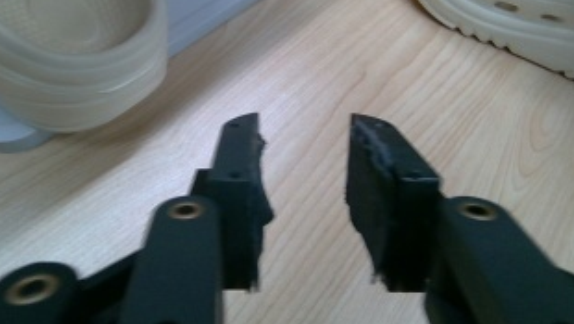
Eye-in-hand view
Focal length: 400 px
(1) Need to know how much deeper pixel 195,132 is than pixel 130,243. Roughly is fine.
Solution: 34 mm
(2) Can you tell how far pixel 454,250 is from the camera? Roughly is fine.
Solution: 69 mm
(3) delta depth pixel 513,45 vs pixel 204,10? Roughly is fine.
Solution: 87 mm
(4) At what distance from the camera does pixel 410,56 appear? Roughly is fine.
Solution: 306 mm
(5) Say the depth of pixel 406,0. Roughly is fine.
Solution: 333 mm
